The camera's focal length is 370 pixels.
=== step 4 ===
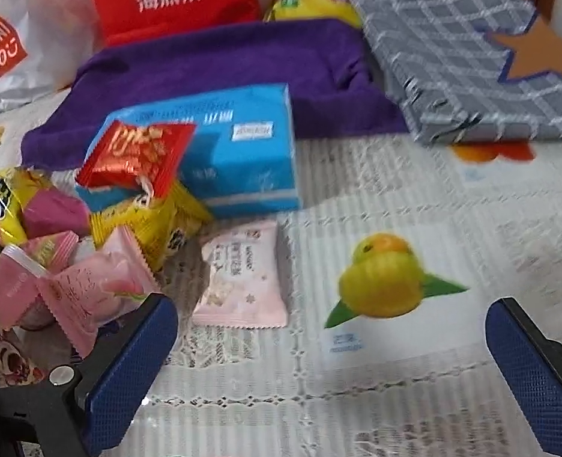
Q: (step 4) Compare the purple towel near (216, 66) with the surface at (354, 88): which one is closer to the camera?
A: Should be the surface at (354, 88).
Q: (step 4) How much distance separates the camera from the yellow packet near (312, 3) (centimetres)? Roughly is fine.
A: 44 cm.
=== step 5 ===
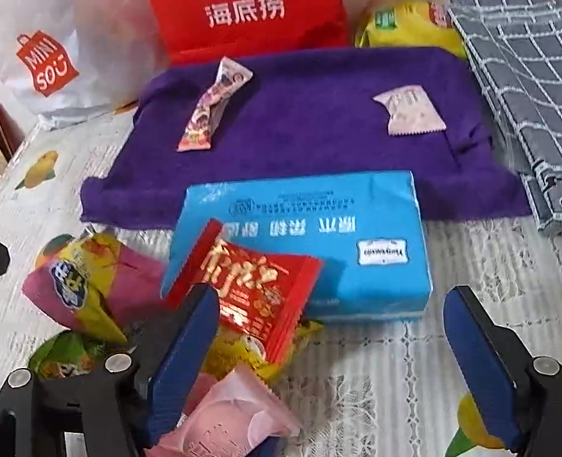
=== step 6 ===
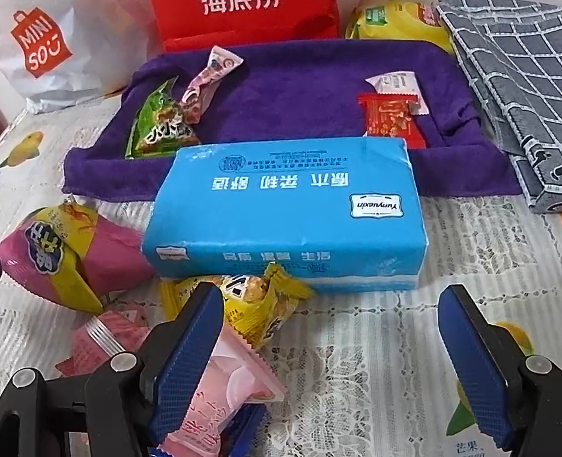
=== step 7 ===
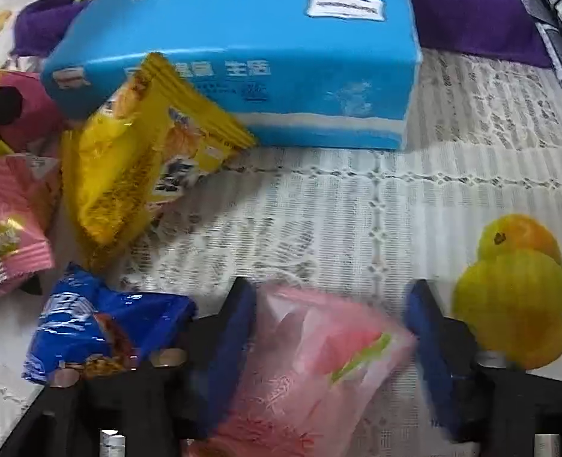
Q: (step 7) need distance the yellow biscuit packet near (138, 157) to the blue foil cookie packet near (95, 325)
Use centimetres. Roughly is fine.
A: Around 6 cm, point to point.
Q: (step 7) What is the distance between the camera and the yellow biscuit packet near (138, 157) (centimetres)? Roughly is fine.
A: Maybe 11 cm.
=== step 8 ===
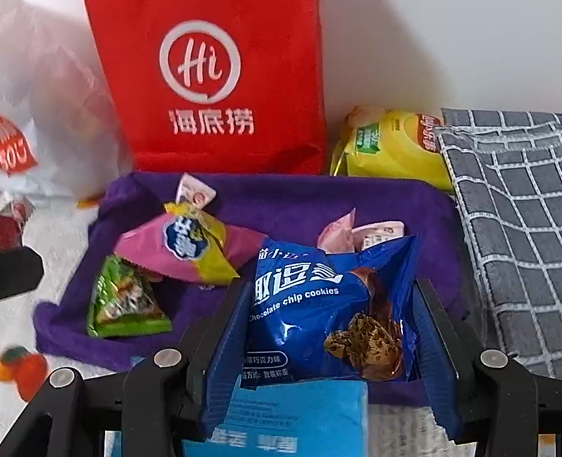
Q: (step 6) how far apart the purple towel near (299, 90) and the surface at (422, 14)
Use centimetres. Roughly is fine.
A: Straight line: 21 cm.
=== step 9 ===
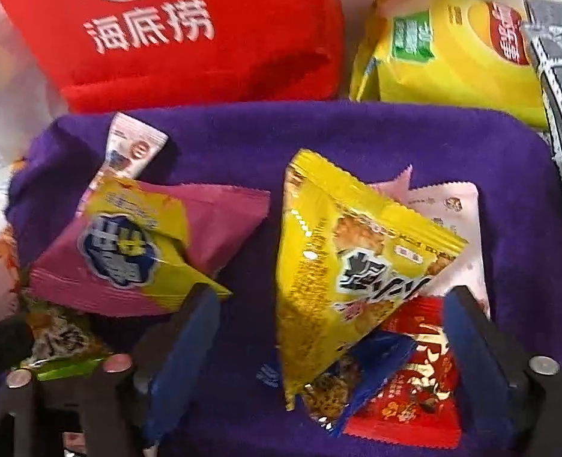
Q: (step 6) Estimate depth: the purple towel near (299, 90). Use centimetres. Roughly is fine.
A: It's roughly 37 cm from the lens.
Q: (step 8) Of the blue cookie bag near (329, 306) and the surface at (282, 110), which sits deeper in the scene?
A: It's the surface at (282, 110).
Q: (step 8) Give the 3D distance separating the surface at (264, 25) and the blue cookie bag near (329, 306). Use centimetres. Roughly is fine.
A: Looks like 26 cm.
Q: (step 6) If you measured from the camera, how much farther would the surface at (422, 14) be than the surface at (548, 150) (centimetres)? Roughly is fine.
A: Something like 17 cm.
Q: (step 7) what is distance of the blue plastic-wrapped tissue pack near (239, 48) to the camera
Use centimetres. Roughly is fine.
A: 11 cm, roughly.
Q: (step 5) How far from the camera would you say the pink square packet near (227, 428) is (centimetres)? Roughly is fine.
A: 17 cm.
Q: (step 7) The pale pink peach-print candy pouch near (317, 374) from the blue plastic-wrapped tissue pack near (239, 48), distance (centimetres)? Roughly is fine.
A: About 10 cm apart.
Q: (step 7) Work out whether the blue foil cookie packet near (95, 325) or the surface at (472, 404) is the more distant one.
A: It would be the blue foil cookie packet near (95, 325).
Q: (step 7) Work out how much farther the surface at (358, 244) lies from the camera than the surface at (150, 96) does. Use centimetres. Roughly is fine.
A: The gap is 4 cm.
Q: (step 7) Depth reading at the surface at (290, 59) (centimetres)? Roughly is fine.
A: Maybe 11 cm.
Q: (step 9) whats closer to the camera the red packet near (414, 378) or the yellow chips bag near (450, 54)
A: the red packet
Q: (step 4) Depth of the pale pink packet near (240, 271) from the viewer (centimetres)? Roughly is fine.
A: The camera is 22 cm from the pale pink packet near (240, 271).
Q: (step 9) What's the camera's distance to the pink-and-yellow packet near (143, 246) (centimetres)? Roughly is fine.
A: Looks like 15 cm.
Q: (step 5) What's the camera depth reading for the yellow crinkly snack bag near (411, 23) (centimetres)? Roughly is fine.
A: 37 cm or so.
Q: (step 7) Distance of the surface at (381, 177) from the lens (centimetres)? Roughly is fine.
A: It's roughly 15 cm from the lens.
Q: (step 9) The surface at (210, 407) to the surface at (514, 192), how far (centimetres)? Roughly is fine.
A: About 19 cm apart.
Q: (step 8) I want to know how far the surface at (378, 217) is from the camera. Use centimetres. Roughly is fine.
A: 35 cm from the camera.
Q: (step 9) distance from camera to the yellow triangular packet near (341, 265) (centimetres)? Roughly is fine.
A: I'd estimate 12 cm.
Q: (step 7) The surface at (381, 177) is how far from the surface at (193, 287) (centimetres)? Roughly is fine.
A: It's about 9 cm.
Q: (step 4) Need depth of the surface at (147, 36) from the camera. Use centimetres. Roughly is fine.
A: Its depth is about 44 cm.
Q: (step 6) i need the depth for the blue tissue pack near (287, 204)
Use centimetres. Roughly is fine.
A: Around 20 cm.
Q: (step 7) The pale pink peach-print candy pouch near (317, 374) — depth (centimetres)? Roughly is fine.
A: Estimated at 11 cm.
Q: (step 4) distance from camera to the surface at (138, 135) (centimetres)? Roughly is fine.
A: Estimated at 21 cm.
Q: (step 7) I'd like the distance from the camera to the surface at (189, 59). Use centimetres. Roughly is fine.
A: I'd say 11 cm.
